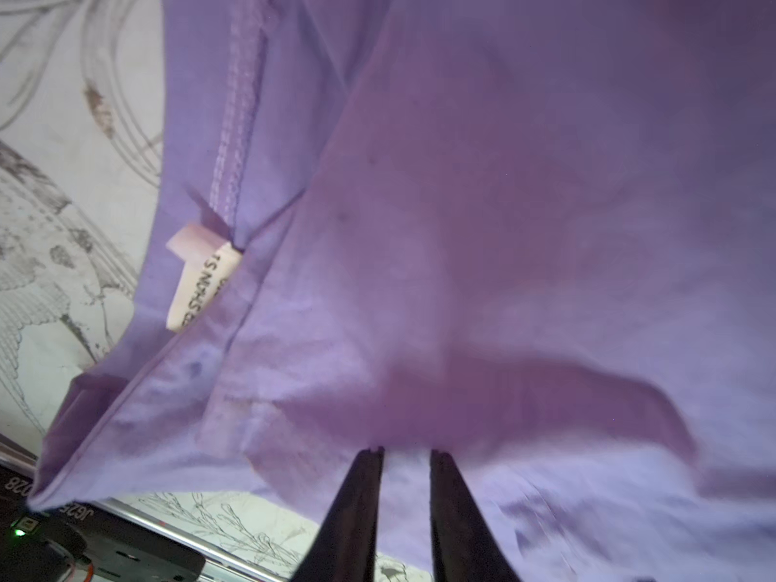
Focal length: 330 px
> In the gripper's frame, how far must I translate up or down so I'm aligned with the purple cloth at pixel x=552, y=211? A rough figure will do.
7 cm up
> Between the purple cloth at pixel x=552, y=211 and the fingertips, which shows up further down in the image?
The fingertips
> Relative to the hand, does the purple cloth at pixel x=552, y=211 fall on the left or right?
Right
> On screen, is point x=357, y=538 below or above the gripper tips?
Below
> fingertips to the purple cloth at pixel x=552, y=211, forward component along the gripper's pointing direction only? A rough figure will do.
2 cm
